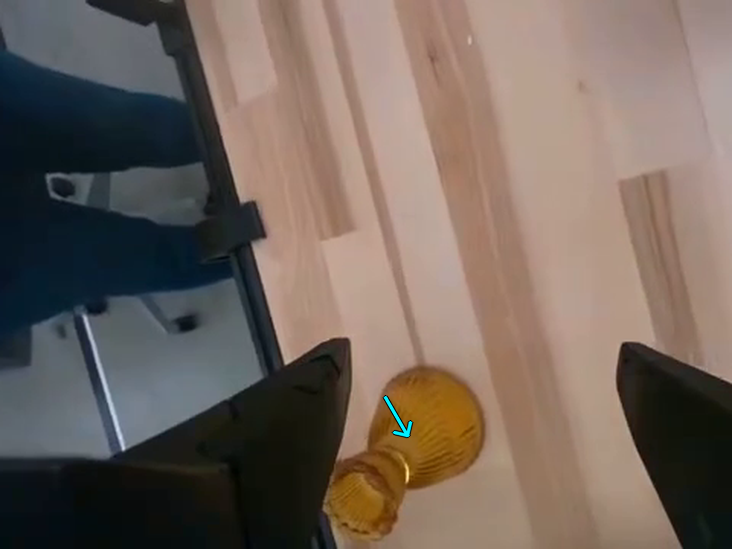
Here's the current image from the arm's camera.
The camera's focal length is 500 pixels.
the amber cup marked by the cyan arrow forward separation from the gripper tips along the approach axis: 12.2 centimeters
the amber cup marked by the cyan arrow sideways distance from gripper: left: 2.8 centimeters
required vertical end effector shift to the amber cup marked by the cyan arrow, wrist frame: down: 11.6 centimeters
